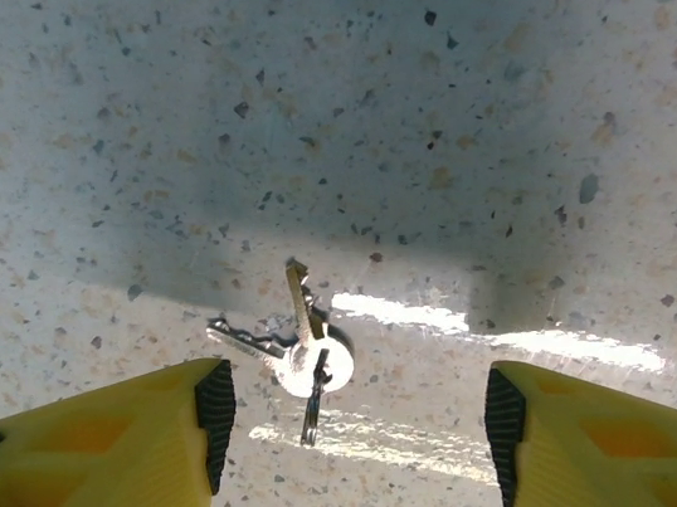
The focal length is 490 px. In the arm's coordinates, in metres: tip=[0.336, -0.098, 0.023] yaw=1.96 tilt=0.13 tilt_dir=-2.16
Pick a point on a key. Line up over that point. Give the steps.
Key: at (292, 362)
Where the gripper would land: (361, 340)
Offset right in the picture ≈ -0.015 m
Offset up in the picture ≈ -0.007 m
Picture right, in the arm's axes = (cos(yaw), sin(yaw)) = (cos(1.96), sin(1.96)) = (-0.379, 0.925)
Picture up, in the arm's axes = (-sin(yaw), cos(yaw)) = (-0.925, -0.379)
Move = offset right * picture right + offset up * picture up = -0.015 * (-0.379, 0.925) + (-0.007) * (-0.925, -0.379) = (0.012, -0.011) m
New position = tip + move = (0.336, -0.098) + (0.012, -0.011) = (0.348, -0.109) m
Length of the move = sqrt(0.012^2 + (-0.011)^2) = 0.016 m
Lined up already (within 0.02 m)? 0.016 < 0.02, so yes
